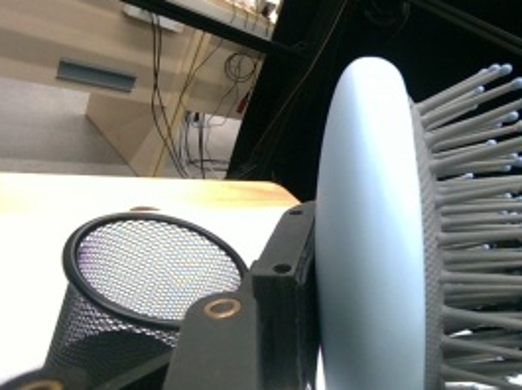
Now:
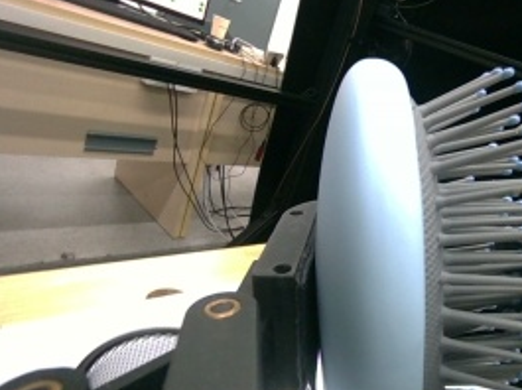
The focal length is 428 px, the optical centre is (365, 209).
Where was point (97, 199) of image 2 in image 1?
[66, 136]
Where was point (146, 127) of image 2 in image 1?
[125, 62]
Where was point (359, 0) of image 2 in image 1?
out of view
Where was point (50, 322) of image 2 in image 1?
[25, 218]
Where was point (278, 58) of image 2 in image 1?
[270, 7]
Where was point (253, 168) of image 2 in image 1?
[234, 120]
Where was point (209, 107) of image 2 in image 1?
[194, 50]
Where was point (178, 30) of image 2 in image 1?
out of view
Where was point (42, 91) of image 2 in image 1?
[12, 6]
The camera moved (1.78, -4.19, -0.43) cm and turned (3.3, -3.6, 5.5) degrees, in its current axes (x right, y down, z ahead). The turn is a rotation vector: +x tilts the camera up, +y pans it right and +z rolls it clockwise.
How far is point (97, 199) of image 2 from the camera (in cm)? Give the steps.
In image 1: (66, 136)
Lens distortion: small
Without the rotation = (66, 136) rotated by (-3.3, 3.6, -5.5) degrees = (102, 190)
Shift in y = 190 − 199 = -9 px, too small to triangulate
Depth ≈ 169.4 cm
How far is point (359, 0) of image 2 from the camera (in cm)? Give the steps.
In image 1: out of view, so can't triangulate
Depth ≈ 133.0 cm
